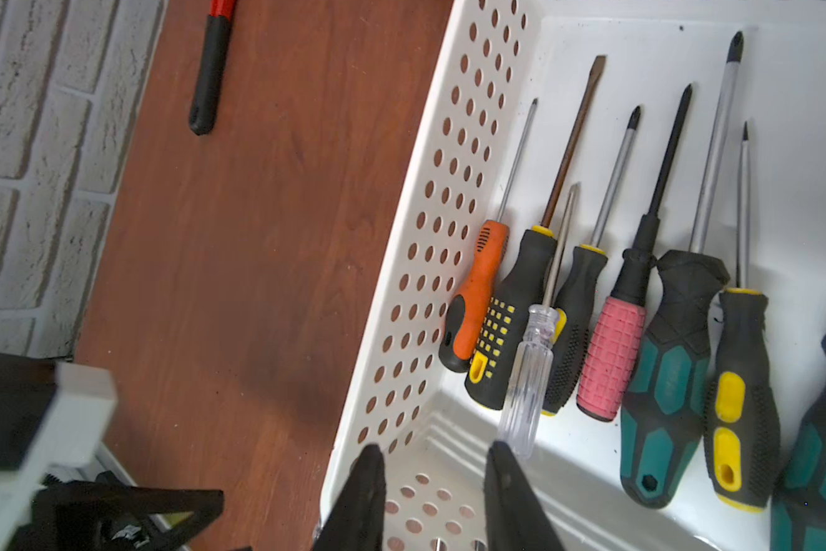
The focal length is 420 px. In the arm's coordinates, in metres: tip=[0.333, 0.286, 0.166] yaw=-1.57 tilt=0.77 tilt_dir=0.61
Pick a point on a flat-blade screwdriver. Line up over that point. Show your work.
Flat-blade screwdriver: pixel (522, 287)
Spot straight below the gripper: (559, 371)
Gap right in the picture ≈ -0.018 m
Gap up in the picture ≈ 0.039 m
Picture right, in the arm's axes = (cos(yaw), sin(yaw)) = (cos(-1.57), sin(-1.57)) = (0.001, -1.000)
Picture up, in the arm's axes = (-sin(yaw), cos(yaw)) = (1.000, 0.001)
Move = gap right × picture right + gap up × picture up = -0.018 × (0.001, -1.000) + 0.039 × (1.000, 0.001) = (0.039, 0.018) m
Target = tip + move = (0.333, 0.286) + (0.039, 0.018) = (0.372, 0.304) m
Distance to move = √(0.039² + 0.018²) = 0.043 m
Lined up already (within 0.02 m)? 0.043 ≥ 0.02, so no
